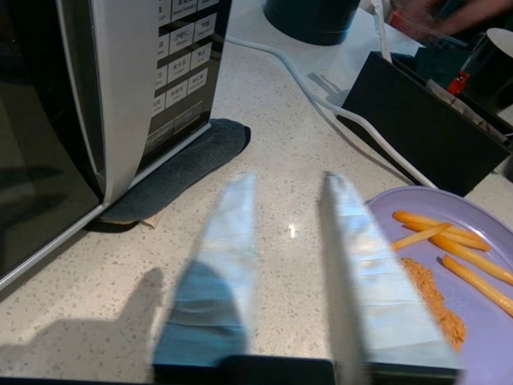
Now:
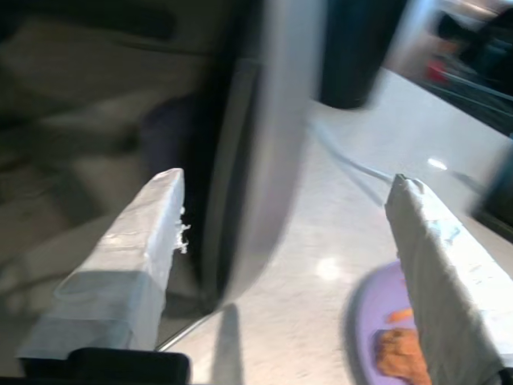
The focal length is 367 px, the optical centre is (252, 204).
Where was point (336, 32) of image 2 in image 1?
out of view
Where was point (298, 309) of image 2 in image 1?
[284, 247]
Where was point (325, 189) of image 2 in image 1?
[302, 123]
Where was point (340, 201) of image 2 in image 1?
[320, 136]
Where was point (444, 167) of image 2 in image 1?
hidden
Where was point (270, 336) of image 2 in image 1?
[256, 277]
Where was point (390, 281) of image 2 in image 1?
[379, 214]
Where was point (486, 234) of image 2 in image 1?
hidden
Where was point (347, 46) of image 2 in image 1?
out of view
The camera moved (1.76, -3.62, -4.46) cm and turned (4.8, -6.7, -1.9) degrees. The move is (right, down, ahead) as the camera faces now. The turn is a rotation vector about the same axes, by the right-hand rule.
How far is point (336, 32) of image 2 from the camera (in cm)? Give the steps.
Same point in image 1: out of view, so can't triangulate
Depth ~ 52.0 cm
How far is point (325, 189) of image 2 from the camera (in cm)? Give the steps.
Same point in image 1: (302, 123)
Lens distortion: small
Without the rotation = (302, 123) rotated by (-4.8, 6.7, 1.9) degrees = (348, 156)
Shift in y = 156 - 189 = -33 px
Pixels from centre = 156 - 204 = -48 px
Depth = (focal length * move down - pixels from centre * move ahead) / shift = (367 * (-3.62) - (-48) * (-4.46)) / (-33) = (-1328.54 - 214.08) / (-33) = -1542.62 / (-33) = 46.7 cm
